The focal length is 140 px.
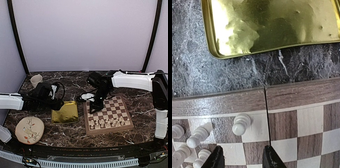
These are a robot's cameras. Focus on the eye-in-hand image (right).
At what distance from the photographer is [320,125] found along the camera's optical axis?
13.4cm

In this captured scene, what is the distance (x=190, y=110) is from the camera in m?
0.138

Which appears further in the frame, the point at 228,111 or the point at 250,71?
the point at 250,71

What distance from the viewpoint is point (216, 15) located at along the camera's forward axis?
15.0 centimetres

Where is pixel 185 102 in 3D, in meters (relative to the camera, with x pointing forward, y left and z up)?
(0.138, 0.077, -0.020)

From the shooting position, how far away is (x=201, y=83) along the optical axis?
0.528ft

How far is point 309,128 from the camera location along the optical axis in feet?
0.440

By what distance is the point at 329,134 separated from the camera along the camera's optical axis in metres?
0.134

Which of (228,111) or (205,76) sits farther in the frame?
(205,76)

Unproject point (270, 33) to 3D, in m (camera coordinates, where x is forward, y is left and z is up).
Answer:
(0.149, -0.017, 0.057)

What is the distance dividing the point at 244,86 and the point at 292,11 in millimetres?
106

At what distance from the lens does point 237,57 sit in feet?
0.506

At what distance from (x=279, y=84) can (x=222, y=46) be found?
7.8 centimetres

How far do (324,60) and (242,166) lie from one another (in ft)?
0.512

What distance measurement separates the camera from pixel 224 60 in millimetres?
157

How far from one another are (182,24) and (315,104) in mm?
188

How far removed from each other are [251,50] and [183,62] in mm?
89

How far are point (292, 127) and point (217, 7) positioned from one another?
0.535 ft

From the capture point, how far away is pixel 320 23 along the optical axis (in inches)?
5.74

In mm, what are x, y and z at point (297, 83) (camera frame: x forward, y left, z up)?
(141, -43, 1)

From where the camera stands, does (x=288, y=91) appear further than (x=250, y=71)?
No
